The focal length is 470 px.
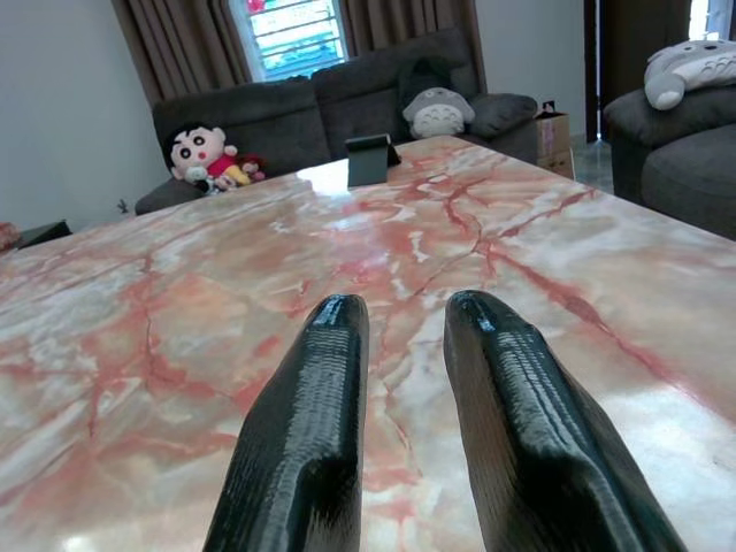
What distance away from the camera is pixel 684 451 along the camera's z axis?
0.200 meters

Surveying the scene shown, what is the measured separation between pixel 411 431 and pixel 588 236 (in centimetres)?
25.1

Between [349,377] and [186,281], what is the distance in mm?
492

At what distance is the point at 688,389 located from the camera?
0.752 ft

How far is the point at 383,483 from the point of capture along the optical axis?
0.220 m

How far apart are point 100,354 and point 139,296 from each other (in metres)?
0.117

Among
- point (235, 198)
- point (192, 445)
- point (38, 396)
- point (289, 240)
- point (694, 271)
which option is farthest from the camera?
point (235, 198)

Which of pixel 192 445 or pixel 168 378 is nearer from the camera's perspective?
pixel 192 445

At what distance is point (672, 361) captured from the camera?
24.8cm

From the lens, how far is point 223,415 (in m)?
0.291

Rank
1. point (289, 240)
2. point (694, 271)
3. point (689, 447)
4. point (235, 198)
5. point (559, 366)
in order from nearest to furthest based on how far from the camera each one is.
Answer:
1. point (559, 366)
2. point (689, 447)
3. point (694, 271)
4. point (289, 240)
5. point (235, 198)

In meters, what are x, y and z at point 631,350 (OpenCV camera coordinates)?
(0.149, 0.045, 0.262)

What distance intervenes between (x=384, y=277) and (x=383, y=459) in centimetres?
19.8

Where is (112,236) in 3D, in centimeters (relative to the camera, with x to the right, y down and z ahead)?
(-44.3, -6.0, 78.8)

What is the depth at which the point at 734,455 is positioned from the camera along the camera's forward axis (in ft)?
0.634

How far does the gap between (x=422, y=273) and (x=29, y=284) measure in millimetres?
585

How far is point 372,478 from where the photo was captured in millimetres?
224

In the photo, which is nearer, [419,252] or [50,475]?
[50,475]

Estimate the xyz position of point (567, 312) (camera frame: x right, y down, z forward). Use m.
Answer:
(0.131, 0.027, 0.306)

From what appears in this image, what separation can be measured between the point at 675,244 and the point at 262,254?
1.319 feet

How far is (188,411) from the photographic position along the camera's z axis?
304mm

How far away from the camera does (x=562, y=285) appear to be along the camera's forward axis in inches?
13.25
